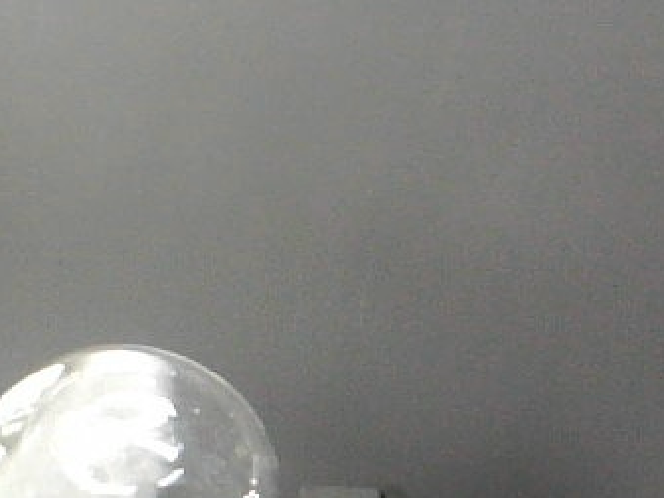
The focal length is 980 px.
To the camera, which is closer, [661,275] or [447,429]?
[661,275]

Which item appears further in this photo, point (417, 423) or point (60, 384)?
point (417, 423)

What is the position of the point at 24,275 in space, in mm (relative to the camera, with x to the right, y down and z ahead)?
(-122, 11, 383)

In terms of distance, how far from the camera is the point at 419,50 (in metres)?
0.307

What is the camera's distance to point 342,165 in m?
0.313

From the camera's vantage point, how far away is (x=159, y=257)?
0.347 m

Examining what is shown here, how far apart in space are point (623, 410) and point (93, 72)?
0.825ft

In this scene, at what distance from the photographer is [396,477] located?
27.5 centimetres

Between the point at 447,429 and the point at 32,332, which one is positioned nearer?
the point at 447,429

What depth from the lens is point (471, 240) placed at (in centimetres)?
27.9

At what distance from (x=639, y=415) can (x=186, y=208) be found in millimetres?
172

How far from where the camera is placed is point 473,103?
29.1 cm

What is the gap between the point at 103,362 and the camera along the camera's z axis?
14.9cm

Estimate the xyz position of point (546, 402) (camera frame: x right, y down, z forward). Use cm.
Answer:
(5.5, 4.0, 25.7)

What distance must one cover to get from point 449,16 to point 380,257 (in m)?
0.076

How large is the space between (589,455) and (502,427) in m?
0.024

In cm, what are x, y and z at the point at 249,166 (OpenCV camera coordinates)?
(-2.8, -2.8, 33.5)

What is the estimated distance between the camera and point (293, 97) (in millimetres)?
332

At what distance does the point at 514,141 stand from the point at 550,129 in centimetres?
1.1

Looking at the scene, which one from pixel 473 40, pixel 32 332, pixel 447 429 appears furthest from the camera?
pixel 32 332

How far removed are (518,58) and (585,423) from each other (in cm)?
10.5

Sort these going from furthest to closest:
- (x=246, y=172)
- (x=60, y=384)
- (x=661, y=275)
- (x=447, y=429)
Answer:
(x=246, y=172), (x=447, y=429), (x=661, y=275), (x=60, y=384)

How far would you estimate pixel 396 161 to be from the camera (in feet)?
0.988
